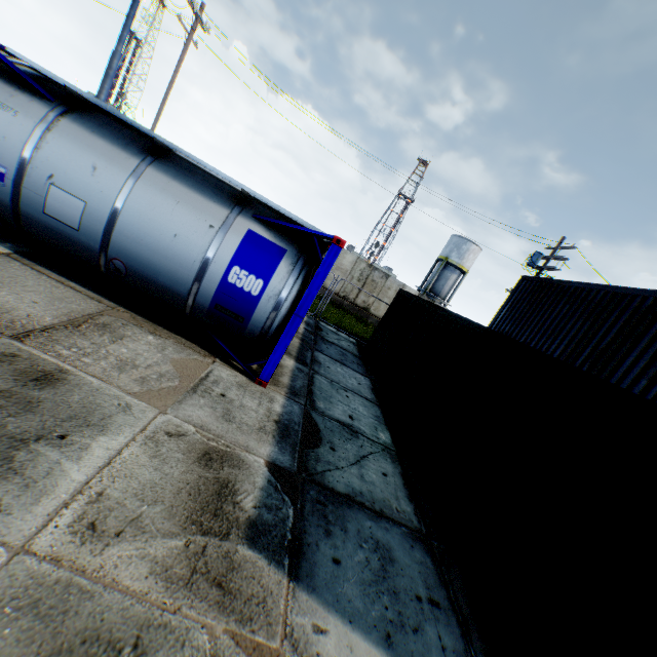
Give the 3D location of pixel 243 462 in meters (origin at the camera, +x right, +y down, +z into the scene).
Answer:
(-1.04, 1.64, 4.03)

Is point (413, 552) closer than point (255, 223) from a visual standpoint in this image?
Yes

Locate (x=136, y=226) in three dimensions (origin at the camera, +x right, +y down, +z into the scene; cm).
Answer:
(-319, -169, 545)

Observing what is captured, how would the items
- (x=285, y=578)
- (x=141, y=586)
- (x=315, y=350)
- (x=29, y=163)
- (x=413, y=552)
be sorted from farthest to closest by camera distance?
(x=315, y=350) → (x=29, y=163) → (x=413, y=552) → (x=285, y=578) → (x=141, y=586)

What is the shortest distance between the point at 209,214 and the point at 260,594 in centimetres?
523

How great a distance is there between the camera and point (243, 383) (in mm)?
5840

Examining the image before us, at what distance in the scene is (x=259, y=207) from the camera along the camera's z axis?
5.97 m

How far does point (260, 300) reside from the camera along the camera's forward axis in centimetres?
575

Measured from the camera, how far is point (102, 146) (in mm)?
5344

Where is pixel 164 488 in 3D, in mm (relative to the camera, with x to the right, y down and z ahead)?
(-1569, 1530, 3148)

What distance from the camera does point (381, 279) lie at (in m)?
22.4

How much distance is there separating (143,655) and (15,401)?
99.9 inches

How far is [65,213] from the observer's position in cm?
541

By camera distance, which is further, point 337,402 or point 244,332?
point 337,402

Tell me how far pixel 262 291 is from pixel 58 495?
382 cm

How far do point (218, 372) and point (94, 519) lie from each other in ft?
10.6

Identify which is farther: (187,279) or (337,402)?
(337,402)

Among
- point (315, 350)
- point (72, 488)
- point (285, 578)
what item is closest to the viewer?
point (72, 488)

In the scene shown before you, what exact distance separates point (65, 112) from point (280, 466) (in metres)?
6.53

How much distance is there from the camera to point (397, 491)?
5.27 meters

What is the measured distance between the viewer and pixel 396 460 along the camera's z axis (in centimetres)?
623

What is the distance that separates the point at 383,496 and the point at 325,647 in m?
2.46

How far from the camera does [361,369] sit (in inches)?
432
